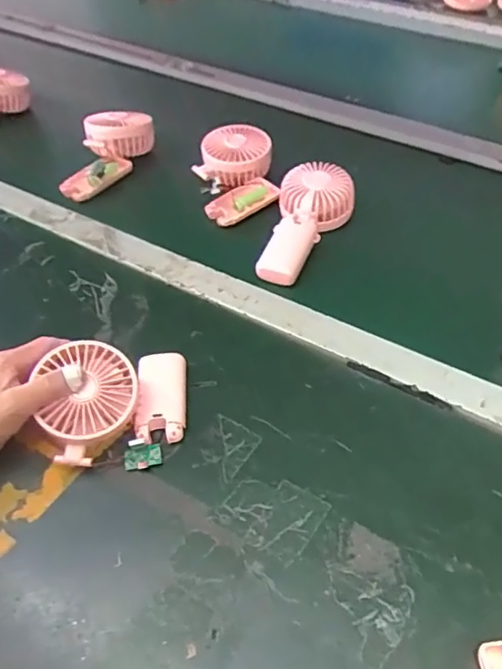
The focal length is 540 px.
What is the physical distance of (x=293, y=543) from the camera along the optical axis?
0.413 meters

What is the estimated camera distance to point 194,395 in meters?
0.511

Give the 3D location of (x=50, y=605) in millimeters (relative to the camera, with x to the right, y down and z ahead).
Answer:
(-146, 198, 385)

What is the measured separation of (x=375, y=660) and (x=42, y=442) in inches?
12.68

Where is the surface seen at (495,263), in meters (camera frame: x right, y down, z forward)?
(0.348, -0.099, 0.779)

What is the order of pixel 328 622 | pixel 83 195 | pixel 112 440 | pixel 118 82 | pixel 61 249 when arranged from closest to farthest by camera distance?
pixel 328 622
pixel 112 440
pixel 61 249
pixel 83 195
pixel 118 82

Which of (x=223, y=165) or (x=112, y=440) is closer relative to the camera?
(x=112, y=440)

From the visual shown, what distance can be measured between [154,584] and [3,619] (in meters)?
0.108

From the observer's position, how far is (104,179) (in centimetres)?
72.9

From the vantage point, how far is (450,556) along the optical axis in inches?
15.96

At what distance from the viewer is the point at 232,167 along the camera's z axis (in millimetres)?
718

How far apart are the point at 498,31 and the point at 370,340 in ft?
2.792

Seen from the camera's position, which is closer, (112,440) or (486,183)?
(112,440)

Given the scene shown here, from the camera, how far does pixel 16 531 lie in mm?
424

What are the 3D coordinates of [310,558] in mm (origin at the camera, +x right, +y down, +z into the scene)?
(46, 172, 406)

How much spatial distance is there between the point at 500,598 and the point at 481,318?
0.486 metres

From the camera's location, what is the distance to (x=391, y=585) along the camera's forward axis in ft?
1.284

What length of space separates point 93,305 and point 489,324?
55.2 centimetres

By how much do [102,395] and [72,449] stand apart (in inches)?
2.02

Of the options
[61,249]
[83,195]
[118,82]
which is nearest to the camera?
[61,249]

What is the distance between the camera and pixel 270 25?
4.051ft

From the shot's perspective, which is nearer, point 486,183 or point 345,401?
point 345,401

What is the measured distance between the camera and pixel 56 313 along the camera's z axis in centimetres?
59.2
